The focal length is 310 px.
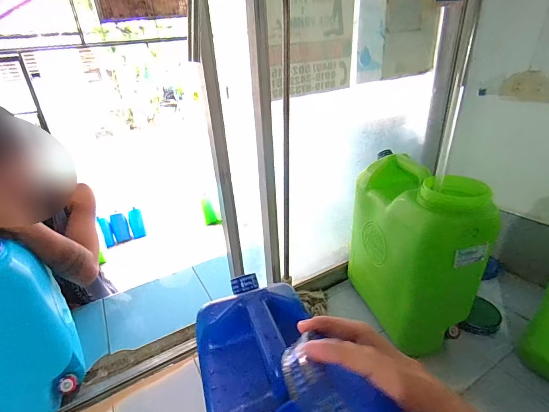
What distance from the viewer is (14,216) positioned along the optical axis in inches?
26.58

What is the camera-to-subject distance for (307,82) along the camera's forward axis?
0.736m

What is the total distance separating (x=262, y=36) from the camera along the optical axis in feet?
1.896

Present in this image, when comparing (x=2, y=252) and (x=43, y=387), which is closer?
(x=2, y=252)

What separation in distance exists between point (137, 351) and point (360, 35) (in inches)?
38.27

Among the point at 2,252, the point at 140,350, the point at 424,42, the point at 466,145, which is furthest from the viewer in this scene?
the point at 466,145

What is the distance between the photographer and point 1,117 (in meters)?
0.665

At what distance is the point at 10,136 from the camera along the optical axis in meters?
0.687

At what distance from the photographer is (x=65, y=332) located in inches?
25.37

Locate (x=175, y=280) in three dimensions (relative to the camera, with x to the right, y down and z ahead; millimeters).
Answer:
(-338, 250, 1027)

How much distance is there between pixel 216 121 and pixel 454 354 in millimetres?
790

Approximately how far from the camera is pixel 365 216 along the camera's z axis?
80.5cm

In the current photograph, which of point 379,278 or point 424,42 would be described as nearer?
point 379,278

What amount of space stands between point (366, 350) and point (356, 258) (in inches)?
27.52

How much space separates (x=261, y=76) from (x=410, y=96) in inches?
24.57

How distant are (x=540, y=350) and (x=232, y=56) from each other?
925 mm

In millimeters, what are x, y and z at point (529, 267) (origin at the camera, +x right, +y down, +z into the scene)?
(709, 173, 929)

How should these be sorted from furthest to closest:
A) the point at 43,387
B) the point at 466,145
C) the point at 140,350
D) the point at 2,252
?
the point at 466,145 → the point at 140,350 → the point at 43,387 → the point at 2,252

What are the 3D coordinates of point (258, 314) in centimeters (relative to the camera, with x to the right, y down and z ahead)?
(-2.1, 13.1, 37.4)

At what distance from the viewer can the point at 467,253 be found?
0.623 metres

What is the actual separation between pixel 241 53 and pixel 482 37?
0.732 m

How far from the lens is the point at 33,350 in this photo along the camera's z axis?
0.596 metres

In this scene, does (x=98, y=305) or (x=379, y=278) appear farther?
(x=98, y=305)
